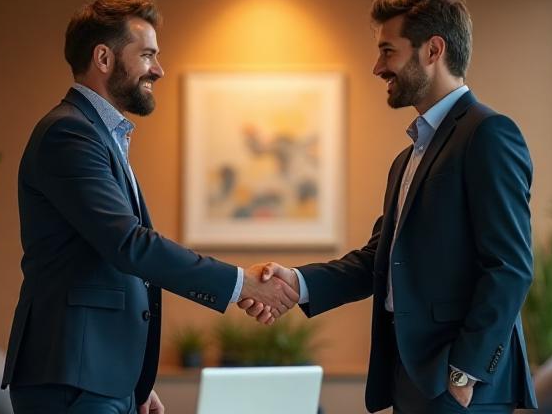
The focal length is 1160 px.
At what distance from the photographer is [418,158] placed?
303 centimetres

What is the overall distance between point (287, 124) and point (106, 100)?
349cm

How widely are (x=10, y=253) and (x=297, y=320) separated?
65.4 inches

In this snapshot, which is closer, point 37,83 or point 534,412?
point 534,412

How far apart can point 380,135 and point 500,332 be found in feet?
12.9

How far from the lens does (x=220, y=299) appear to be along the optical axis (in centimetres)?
298

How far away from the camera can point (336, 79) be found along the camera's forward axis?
257 inches

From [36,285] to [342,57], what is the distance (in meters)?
4.05

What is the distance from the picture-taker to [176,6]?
6.56m

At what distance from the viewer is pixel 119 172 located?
9.63 ft

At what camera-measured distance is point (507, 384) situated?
2740 millimetres

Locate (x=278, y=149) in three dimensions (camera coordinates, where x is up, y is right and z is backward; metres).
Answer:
(0.32, 0.01, -6.53)

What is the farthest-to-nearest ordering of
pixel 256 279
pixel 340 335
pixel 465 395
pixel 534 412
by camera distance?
pixel 340 335 → pixel 534 412 → pixel 256 279 → pixel 465 395

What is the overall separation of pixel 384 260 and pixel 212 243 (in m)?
3.56

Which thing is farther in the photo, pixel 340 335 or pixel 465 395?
pixel 340 335

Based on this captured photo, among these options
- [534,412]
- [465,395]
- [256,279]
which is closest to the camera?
[465,395]

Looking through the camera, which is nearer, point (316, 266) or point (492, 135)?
point (492, 135)

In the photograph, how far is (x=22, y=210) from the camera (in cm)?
291

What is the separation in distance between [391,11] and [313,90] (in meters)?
3.47

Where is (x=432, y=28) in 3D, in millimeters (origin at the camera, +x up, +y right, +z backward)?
(462, 405, -3026)

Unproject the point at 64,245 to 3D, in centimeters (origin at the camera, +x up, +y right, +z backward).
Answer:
(-9, -52, -282)

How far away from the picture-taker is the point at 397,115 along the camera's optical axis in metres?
6.50

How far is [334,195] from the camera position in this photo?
6.50 meters
